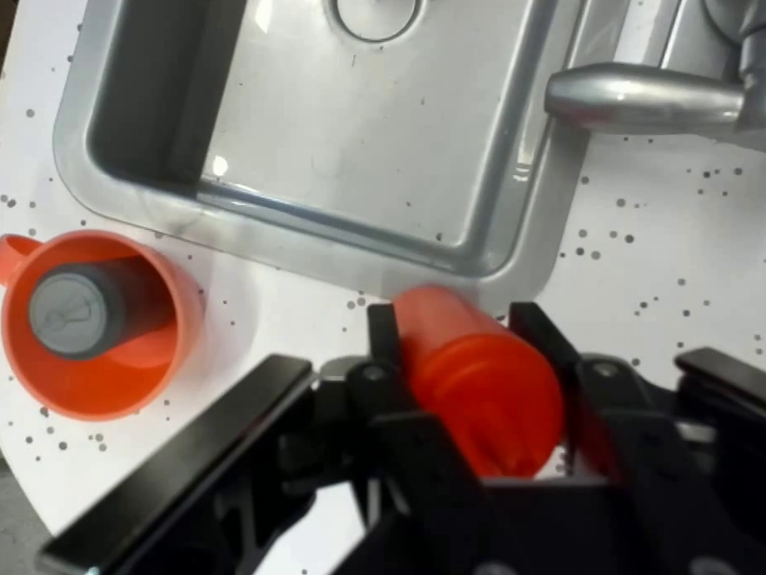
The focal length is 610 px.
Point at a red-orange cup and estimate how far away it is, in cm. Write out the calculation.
Pixel: (100, 388)
Edges: (91, 231), (102, 420)
Apparent size = sqrt((102 - 91)^2 + (420 - 231)^2) = 189 px
Actual size: about 5.7 cm
Distance = focal length * actual size / apparent size = 610 * 5.7 / 189 = 18.4 cm
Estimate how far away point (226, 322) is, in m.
0.223
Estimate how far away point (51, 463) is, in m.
0.228
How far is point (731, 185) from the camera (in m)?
0.208
